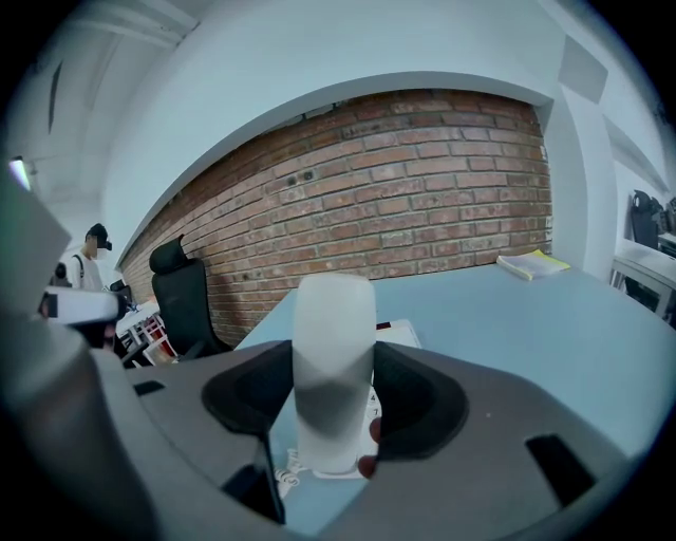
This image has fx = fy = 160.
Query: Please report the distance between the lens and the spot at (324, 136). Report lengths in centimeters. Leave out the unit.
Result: 49.4
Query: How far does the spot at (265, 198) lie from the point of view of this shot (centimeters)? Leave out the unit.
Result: 61.8
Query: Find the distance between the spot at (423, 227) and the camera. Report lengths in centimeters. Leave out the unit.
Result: 52.6
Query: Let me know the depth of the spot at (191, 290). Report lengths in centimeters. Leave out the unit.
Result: 65.6
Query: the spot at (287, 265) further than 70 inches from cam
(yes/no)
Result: No
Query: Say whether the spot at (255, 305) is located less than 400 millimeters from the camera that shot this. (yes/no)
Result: No
